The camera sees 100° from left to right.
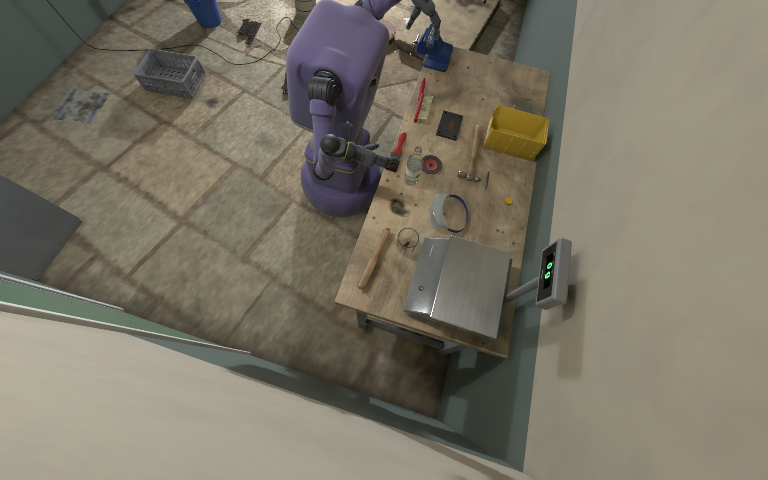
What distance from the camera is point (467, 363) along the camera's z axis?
1.599 m

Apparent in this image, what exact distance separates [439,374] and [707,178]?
66.00 inches

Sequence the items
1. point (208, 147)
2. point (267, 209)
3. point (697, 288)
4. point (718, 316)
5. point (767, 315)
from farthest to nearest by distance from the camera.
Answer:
1. point (208, 147)
2. point (267, 209)
3. point (697, 288)
4. point (718, 316)
5. point (767, 315)

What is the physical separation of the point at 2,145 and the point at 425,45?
314.9 centimetres

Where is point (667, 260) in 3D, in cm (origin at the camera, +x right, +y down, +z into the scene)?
(51.7, 3.7, 59.0)

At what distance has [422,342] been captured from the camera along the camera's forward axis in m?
1.825

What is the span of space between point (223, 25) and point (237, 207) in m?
1.966

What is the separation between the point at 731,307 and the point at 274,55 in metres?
3.357

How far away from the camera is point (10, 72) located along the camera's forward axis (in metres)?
2.447

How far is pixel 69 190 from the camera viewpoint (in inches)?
90.06

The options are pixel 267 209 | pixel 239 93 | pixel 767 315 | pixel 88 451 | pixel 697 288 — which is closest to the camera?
pixel 88 451

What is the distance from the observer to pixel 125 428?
270 millimetres

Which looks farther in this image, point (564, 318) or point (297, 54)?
point (297, 54)

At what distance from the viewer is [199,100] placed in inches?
104.71

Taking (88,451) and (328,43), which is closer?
(88,451)

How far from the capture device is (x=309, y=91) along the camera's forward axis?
1.261 metres

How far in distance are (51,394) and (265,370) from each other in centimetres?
105.1

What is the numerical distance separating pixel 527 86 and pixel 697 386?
1583 millimetres

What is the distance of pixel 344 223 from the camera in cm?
229.9

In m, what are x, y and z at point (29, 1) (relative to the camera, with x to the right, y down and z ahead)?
(-2.666, -1.793, 2.431)

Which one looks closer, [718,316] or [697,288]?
[718,316]

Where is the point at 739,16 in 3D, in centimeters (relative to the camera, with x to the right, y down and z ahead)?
(65.7, -41.3, 59.8)

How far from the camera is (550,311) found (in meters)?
0.951
